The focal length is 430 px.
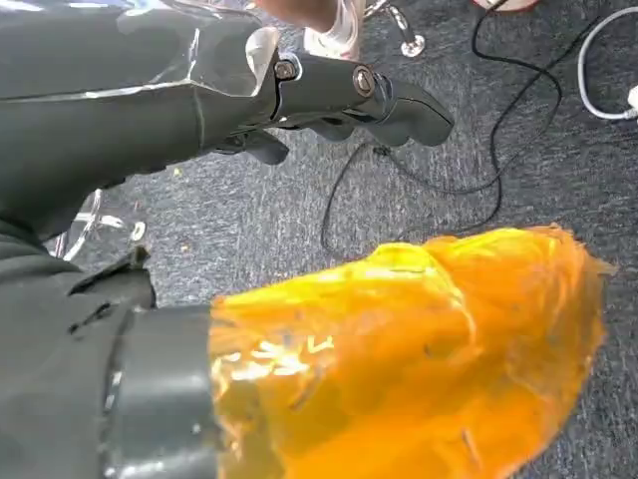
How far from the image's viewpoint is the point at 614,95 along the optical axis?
59.9cm

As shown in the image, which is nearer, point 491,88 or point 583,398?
point 583,398

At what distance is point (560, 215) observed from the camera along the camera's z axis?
1.895 ft

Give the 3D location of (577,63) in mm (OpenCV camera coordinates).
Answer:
(392, -267, 640)

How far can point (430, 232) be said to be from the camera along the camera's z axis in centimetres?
66.2

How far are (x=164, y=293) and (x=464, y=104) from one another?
2.178 feet

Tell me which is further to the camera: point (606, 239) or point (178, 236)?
point (178, 236)

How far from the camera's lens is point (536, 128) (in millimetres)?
636

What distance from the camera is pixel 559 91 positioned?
2.094 feet

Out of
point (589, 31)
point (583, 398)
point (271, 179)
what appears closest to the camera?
point (583, 398)

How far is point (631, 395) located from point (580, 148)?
12.97 inches

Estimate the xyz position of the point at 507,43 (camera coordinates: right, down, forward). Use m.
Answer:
(0.314, -0.326, 0.708)

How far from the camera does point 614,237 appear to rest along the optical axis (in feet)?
1.763

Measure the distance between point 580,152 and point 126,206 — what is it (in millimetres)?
919

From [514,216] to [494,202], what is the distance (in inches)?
1.43

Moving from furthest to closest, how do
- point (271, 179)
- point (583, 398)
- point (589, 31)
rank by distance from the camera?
point (271, 179)
point (589, 31)
point (583, 398)

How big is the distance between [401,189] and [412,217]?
0.181 feet

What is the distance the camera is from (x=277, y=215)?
0.814 m

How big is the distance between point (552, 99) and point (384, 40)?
343 mm

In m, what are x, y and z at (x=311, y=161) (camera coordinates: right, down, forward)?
(-0.013, -0.147, 0.820)

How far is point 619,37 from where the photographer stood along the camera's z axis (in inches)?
24.57

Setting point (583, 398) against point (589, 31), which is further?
point (589, 31)

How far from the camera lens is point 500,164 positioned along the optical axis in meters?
0.643
